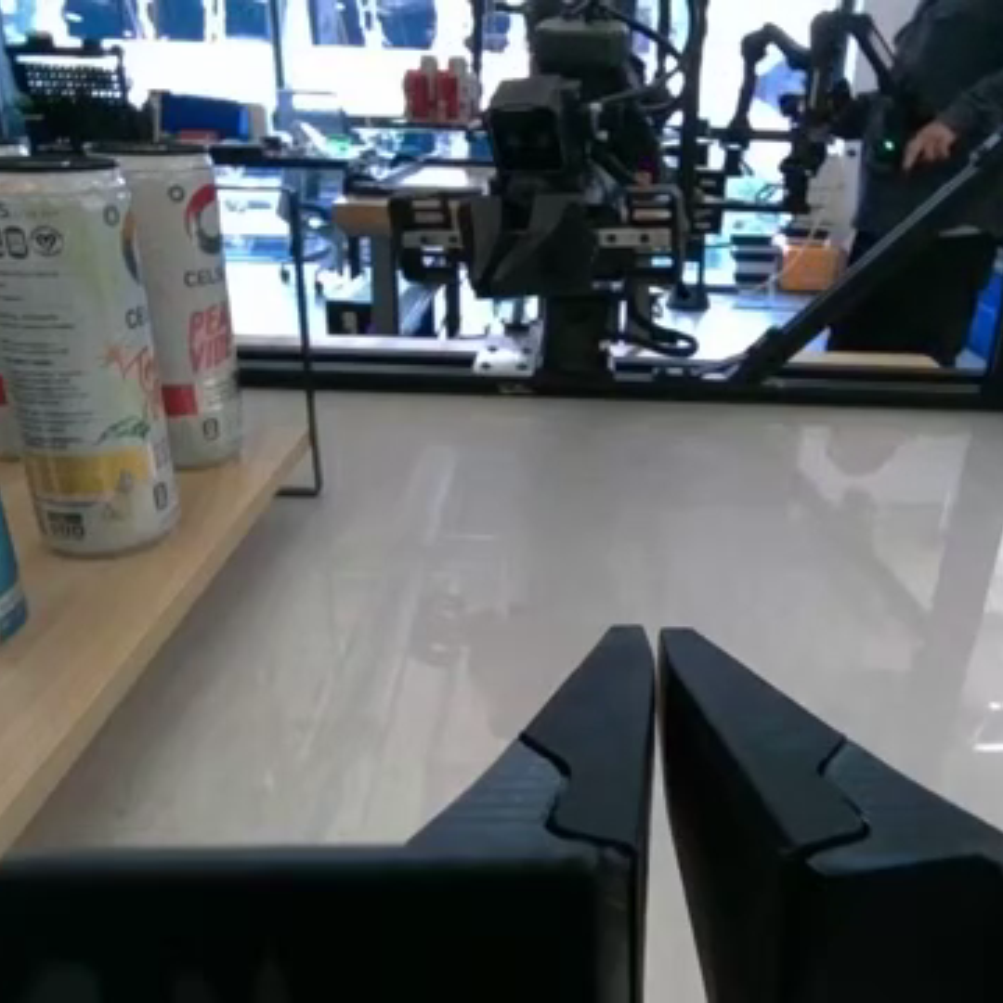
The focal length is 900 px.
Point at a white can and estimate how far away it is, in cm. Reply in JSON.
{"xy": [165, 168], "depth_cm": 39.4}
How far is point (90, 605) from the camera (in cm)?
35.0
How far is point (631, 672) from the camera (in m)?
0.090
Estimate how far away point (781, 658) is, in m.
0.430
